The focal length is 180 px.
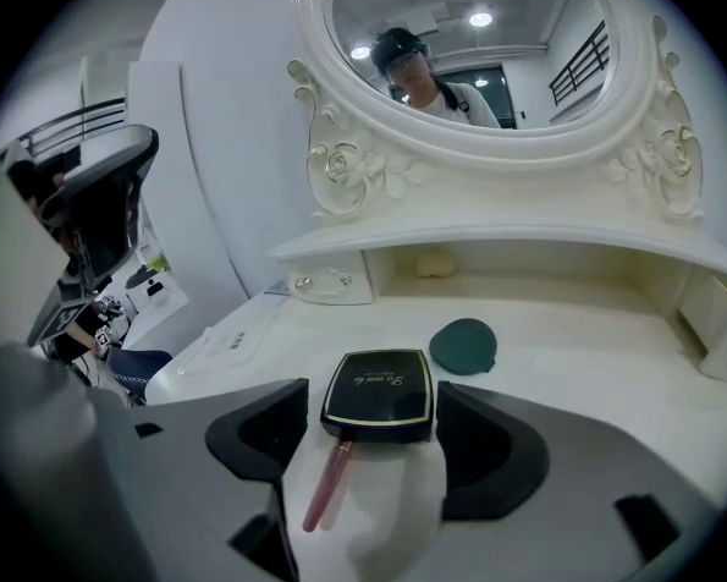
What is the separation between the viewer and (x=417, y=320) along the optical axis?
19.3 centimetres

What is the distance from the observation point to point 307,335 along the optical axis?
0.709ft

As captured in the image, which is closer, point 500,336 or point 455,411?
point 455,411

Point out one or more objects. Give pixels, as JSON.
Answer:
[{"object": "thin pink stick", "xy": [325, 484]}, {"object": "black rectangular compact", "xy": [378, 396]}]

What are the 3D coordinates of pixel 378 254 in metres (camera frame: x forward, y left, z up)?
(0.241, -0.019, 0.048)

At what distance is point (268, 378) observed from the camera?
0.167 m

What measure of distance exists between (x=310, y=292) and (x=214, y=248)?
2.322 feet

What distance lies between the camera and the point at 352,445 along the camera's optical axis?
3.83 inches

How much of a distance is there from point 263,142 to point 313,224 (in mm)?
259

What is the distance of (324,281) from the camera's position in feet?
0.822

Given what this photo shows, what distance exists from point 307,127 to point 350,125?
0.125 metres

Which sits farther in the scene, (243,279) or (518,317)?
(243,279)

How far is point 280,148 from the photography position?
0.337 m

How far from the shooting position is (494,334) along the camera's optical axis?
5.38 inches

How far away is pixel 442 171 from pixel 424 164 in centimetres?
2.7

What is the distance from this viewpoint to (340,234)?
0.246m

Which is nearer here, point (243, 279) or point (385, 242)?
point (385, 242)

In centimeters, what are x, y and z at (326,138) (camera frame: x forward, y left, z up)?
(25.5, 6.3, 25.2)
